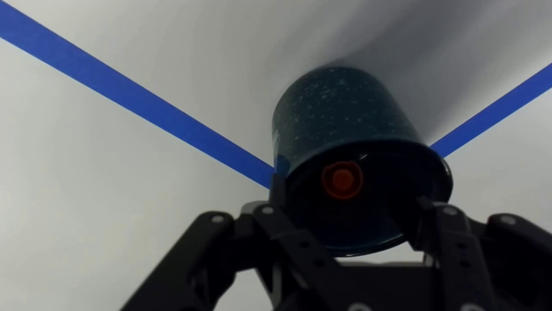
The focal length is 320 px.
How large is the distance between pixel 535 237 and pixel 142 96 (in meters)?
0.236

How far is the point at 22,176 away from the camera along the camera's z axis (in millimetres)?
276

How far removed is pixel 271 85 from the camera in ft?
0.776

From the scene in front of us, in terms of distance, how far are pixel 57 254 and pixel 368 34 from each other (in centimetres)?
38.7

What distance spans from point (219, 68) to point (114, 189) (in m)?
0.159

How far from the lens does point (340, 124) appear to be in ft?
0.582

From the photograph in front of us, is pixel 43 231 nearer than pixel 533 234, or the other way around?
pixel 533 234

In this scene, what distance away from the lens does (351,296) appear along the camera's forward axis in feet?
0.239

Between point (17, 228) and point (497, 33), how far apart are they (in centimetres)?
45.5

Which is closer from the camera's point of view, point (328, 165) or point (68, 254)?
point (328, 165)

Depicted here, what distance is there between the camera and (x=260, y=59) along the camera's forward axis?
8.74 inches

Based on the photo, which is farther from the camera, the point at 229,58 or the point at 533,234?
the point at 229,58

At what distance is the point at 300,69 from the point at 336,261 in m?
0.168

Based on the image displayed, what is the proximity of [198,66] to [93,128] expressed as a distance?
101mm

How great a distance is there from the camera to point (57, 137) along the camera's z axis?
0.829 feet

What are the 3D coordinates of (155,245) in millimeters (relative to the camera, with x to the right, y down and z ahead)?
(-136, 101, 356)

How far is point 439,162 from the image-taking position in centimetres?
16.9

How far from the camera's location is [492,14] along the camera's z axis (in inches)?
8.38

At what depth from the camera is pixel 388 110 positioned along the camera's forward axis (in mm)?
191

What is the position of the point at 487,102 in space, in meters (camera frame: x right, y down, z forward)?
(0.174, -0.044, 0.261)

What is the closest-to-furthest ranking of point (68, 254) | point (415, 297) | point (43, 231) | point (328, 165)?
point (415, 297), point (328, 165), point (43, 231), point (68, 254)

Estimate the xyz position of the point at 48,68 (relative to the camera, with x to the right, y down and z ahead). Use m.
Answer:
(-0.154, -0.059, 0.216)

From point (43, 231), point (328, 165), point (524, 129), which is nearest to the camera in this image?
point (328, 165)
